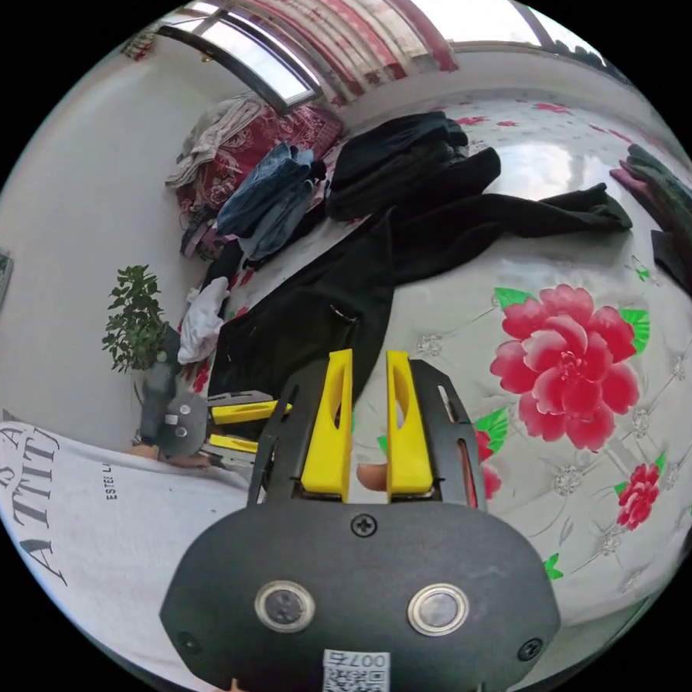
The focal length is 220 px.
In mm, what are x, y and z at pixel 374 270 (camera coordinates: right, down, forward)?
(51, -138, 382)

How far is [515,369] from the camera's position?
22.1cm

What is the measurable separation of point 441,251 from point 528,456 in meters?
0.347

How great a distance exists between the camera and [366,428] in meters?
0.304

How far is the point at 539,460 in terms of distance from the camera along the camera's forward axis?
163 mm

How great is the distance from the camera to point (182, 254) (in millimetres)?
1104

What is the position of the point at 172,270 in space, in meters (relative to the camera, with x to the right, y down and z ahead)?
(-1.088, -0.486, 1.074)

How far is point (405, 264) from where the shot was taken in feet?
1.262

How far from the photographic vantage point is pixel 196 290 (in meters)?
1.119

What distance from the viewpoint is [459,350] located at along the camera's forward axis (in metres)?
0.276

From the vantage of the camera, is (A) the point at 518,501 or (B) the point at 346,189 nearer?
(A) the point at 518,501

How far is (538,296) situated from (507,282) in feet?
0.173

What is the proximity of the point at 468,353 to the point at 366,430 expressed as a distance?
0.597ft

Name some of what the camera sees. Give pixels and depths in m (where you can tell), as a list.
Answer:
- pants (355, 288)
- potted plant (134, 319)
- white cloth (200, 319): 0.698 m
- bedspread (463, 311): 0.294 m

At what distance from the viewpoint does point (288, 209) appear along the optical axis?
2.047 feet

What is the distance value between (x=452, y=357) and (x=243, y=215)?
0.712 m

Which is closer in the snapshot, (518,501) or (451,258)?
(518,501)

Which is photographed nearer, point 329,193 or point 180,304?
point 329,193
